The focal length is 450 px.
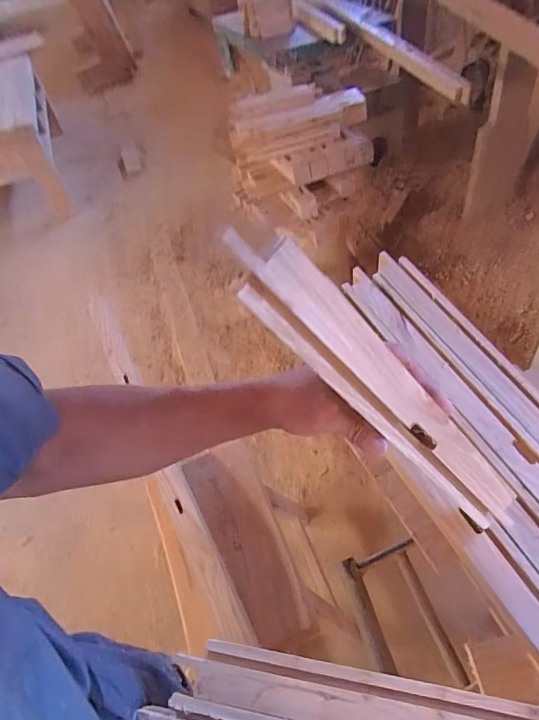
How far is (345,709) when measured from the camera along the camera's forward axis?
349 mm

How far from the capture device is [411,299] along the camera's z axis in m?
0.676

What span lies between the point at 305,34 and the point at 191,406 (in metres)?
2.536

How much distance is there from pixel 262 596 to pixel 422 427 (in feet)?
2.130

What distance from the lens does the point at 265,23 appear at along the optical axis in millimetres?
2485

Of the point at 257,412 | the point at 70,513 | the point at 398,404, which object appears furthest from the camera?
the point at 70,513

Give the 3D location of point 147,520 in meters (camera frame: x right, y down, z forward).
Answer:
(-0.397, 0.564, 1.528)

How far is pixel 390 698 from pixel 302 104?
79.84 inches

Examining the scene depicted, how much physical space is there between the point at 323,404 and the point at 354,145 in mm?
1712

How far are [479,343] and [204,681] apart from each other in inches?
20.76

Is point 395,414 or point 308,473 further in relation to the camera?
point 308,473

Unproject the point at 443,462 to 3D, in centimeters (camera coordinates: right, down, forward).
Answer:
(16.3, 9.7, 38.3)

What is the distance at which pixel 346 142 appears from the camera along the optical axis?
68.43 inches

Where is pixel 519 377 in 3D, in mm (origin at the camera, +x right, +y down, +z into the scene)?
(336, 27, 558)

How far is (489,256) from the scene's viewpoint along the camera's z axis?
2.140 m

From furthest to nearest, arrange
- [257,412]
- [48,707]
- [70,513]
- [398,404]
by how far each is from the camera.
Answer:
1. [70,513]
2. [257,412]
3. [398,404]
4. [48,707]

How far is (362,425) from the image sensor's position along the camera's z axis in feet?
1.184

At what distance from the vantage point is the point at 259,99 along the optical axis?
2082 millimetres

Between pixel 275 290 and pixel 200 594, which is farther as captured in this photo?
pixel 200 594

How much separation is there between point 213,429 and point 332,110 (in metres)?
1.717

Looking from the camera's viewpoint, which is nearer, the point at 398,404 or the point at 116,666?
the point at 398,404

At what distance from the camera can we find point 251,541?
901mm

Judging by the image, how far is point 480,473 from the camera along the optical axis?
393 millimetres
